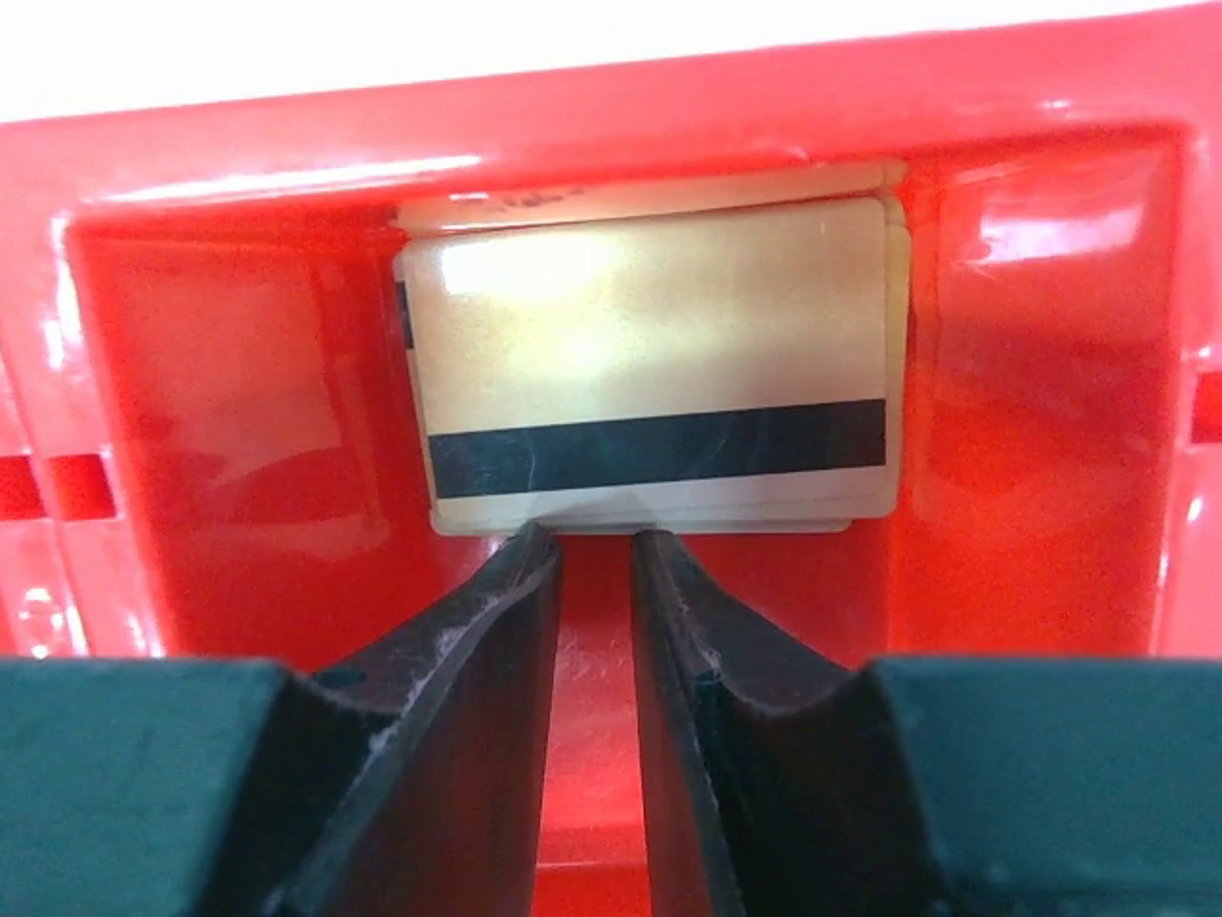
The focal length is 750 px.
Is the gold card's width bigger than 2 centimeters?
Yes.
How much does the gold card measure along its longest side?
I'd guess 8.9 centimeters.
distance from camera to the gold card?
It's roughly 13.8 centimeters from the lens.
